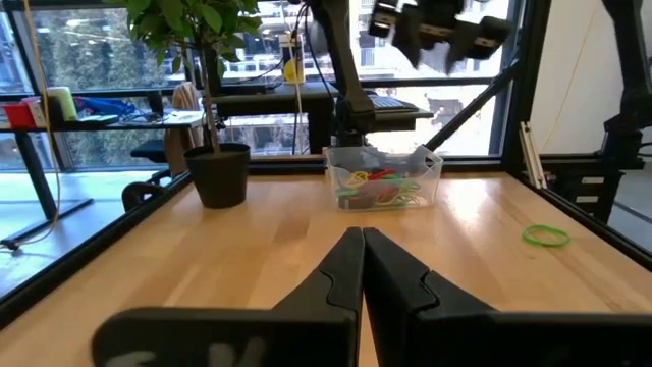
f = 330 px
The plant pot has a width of four inches.
